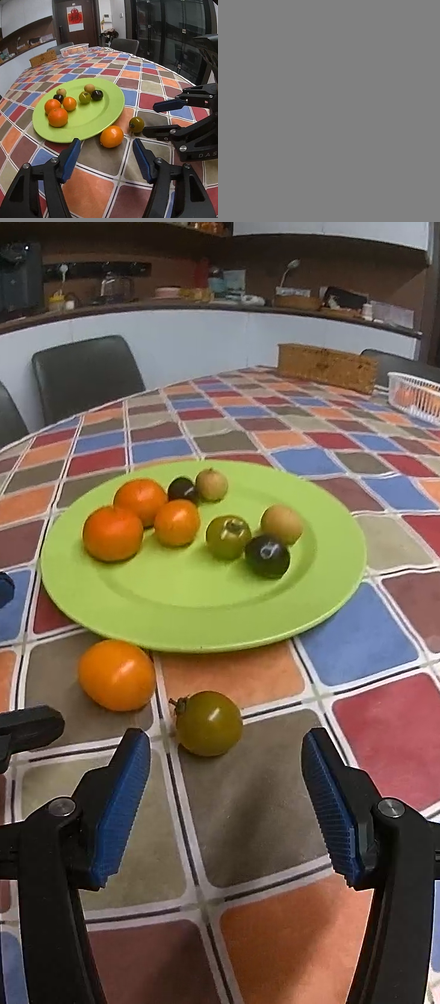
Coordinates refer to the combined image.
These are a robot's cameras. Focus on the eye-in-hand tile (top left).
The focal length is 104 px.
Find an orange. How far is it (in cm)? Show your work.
Pixel: (111, 136)
Endpoints: (100, 142), (123, 131)
Apparent span = √((123 − 100)² + (142 − 131)²) = 25 px
Real span ≈ 3.8 cm
Depth = focal length × real span / apparent span = 104 × 3.8 / 25 = 15.8 cm
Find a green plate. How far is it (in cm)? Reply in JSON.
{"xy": [90, 121], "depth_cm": 19.8}
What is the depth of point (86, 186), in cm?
11.7
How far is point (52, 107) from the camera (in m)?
0.198
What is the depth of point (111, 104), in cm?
21.8
